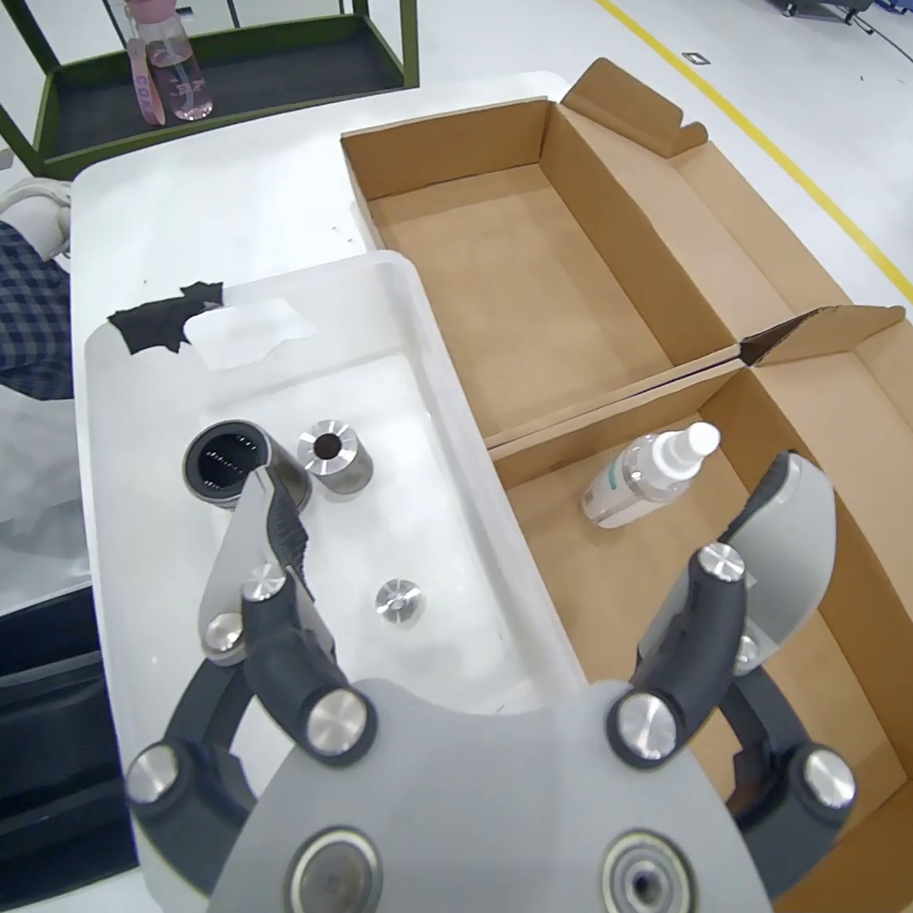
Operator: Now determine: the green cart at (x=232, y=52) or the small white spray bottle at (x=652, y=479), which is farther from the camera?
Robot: The green cart.
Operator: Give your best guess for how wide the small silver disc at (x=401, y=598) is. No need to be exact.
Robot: Roughly 3 centimetres.
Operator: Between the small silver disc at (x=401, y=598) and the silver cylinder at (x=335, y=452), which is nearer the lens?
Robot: The small silver disc.
